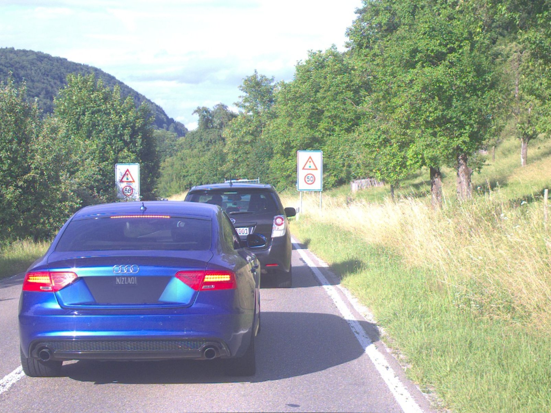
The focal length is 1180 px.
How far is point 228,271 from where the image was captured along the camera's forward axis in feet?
27.7

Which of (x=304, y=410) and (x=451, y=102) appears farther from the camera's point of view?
(x=451, y=102)

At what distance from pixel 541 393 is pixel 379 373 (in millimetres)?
2225

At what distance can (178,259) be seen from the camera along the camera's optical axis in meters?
8.45

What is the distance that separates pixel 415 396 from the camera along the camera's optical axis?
8.65 m

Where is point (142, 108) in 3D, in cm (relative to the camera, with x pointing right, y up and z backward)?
(-771, 561, -6816)

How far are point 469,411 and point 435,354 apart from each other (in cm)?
224

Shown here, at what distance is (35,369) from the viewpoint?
8915mm

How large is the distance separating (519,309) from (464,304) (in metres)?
0.75

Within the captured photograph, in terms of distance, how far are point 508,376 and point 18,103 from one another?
99.2 ft

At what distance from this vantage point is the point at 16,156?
120ft

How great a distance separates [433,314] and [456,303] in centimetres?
34

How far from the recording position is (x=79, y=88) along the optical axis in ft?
225

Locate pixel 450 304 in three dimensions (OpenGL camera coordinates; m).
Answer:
(1.95, -1.08, -13.20)

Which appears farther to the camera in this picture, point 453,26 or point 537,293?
point 453,26

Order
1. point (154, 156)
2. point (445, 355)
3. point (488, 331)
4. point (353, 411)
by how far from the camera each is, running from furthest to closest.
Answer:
point (154, 156) → point (488, 331) → point (445, 355) → point (353, 411)

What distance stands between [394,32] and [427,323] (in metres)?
27.8

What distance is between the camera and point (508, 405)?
7481mm

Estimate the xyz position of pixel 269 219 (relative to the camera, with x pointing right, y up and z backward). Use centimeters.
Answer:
(-8, -18, -1723)

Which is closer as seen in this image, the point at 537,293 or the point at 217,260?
the point at 217,260

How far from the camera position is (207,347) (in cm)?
834

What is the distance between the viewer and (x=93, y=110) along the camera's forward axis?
67257mm

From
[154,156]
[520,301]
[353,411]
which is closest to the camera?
[353,411]
